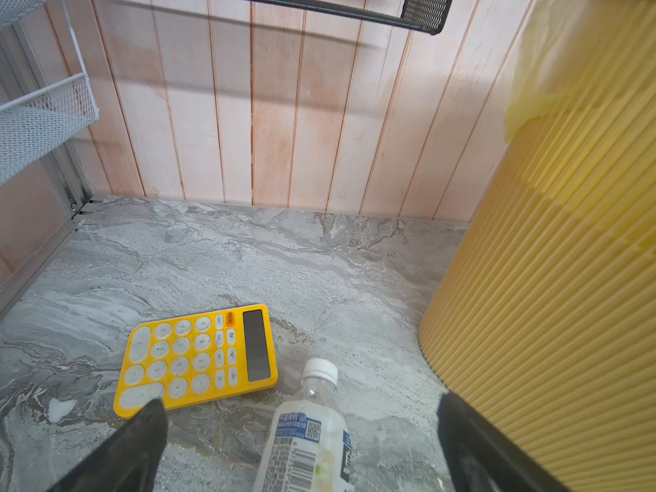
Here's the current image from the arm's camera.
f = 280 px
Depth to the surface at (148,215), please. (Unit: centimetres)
39.3
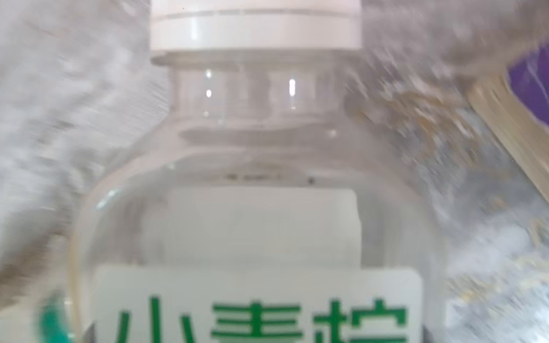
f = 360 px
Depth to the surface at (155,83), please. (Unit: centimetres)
22.4
